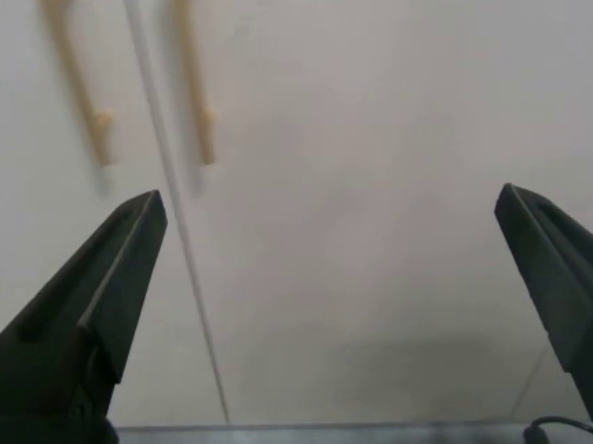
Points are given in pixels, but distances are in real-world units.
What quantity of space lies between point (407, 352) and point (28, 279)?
1.384 ft

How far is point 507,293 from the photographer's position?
1.508ft

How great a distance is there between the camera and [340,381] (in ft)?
1.872

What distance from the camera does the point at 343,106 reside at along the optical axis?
1.062 ft

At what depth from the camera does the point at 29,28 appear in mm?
288

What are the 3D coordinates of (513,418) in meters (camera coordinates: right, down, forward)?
(0.319, 0.290, 0.645)

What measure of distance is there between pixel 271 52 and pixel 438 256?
24.6cm

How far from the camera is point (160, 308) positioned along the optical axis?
1.552ft

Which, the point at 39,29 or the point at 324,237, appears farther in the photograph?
the point at 324,237

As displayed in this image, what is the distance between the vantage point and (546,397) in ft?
1.989

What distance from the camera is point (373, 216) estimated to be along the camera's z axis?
1.283 ft

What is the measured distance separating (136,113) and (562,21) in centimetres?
29.8

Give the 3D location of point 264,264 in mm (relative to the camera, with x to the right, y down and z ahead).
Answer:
(-31, 41, 430)

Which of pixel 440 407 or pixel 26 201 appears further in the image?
pixel 440 407

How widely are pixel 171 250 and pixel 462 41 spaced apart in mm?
299

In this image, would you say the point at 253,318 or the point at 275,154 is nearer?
the point at 275,154

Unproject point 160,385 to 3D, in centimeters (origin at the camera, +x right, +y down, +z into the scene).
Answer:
(-17.7, 21.3, 57.6)

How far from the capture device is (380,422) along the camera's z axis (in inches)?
25.52

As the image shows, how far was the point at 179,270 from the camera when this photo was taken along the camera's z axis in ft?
1.427

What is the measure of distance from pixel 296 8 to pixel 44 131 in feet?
0.688

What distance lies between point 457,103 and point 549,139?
8.5 centimetres

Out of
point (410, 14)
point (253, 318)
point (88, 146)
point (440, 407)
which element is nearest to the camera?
point (410, 14)

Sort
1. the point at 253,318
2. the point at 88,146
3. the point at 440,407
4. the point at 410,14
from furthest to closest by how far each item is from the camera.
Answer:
the point at 440,407 → the point at 253,318 → the point at 88,146 → the point at 410,14
